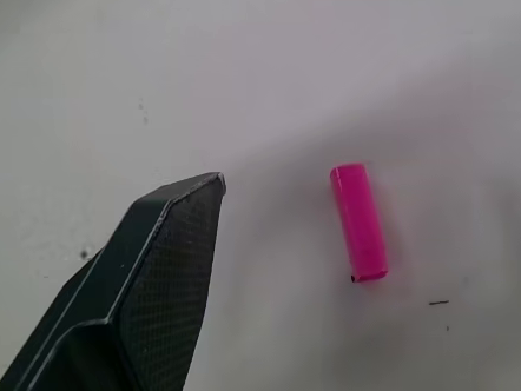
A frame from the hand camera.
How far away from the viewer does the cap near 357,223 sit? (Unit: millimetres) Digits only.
122
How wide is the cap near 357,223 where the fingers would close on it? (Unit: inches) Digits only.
0.4
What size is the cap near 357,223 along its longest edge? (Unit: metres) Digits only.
0.032
